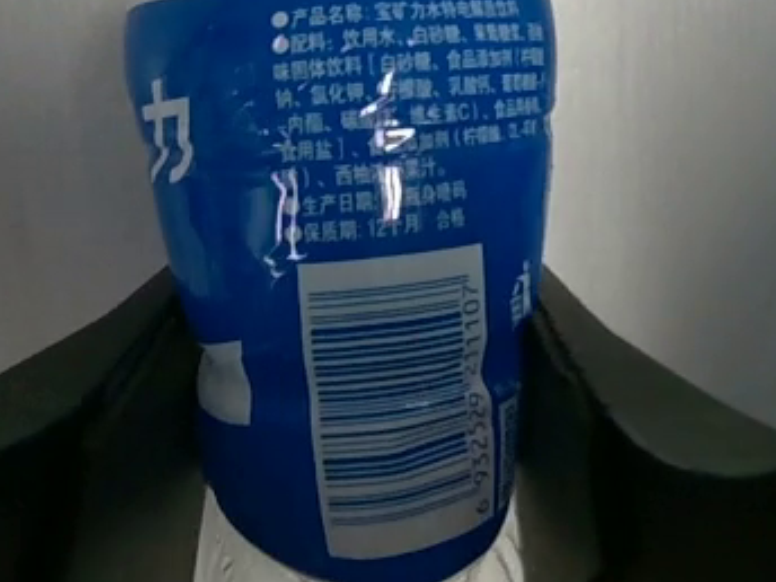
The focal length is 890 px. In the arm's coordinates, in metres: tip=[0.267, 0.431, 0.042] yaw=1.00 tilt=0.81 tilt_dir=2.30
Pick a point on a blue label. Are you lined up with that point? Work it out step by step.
Blue label: at (350, 359)
Going straight down, the gripper lands at: (369, 267)
Offset right in the image ≈ -0.014 m
Offset up in the image ≈ 0.001 m
Image right, in the arm's axes = (cos(yaw), sin(yaw)) = (cos(1.00), sin(1.00)) = (0.540, 0.841)
Image up, in the arm's axes = (-sin(yaw), cos(yaw)) = (-0.841, 0.540)
Move = offset right × image right + offset up × image up = -0.014 × (0.540, 0.841) + 0.001 × (-0.841, 0.540) = (-0.008, -0.011) m
Target = tip + move = (0.267, 0.431) + (-0.008, -0.011) = (0.259, 0.420) m
Distance to move = √((-0.008)² + (-0.011)²) = 0.014 m
Lined up (within 0.02 m)? 0.014 < 0.02, so yes
